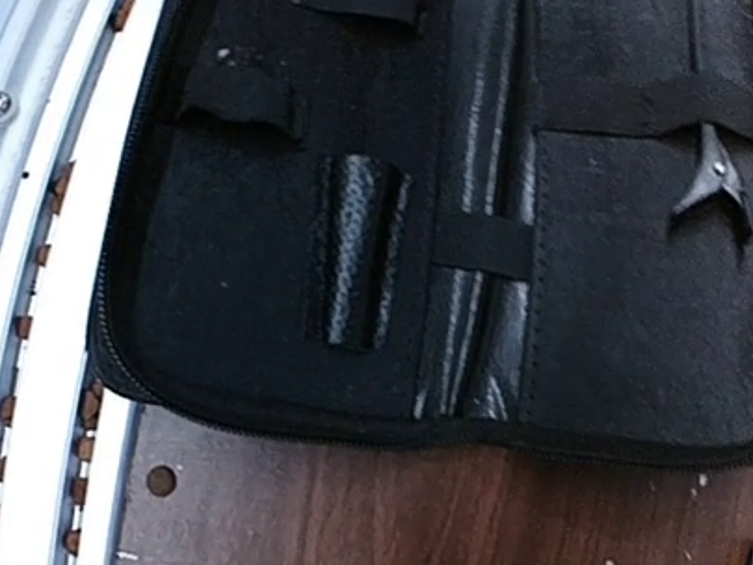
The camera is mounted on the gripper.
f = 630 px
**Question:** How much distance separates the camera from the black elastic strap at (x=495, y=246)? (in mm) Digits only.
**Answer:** 183

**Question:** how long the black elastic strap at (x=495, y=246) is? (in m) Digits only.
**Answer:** 0.030

